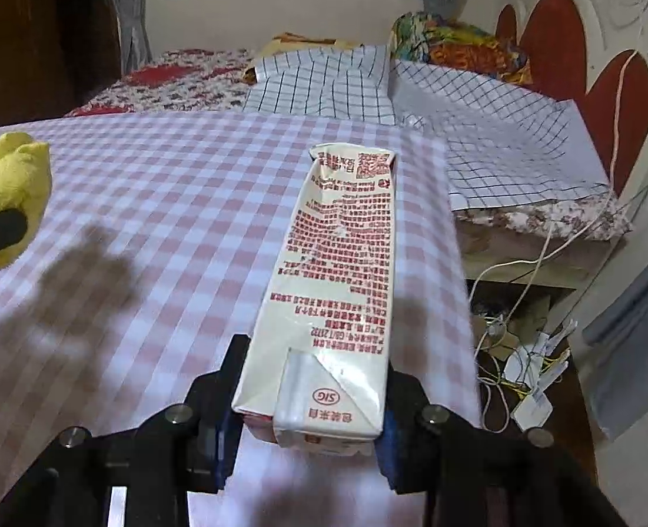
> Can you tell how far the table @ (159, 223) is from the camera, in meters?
0.253
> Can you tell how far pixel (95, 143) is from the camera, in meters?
0.354
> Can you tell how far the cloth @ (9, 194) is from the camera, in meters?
0.122
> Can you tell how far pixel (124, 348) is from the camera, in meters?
0.175
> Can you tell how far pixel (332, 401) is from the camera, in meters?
0.080
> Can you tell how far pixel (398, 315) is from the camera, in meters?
0.207
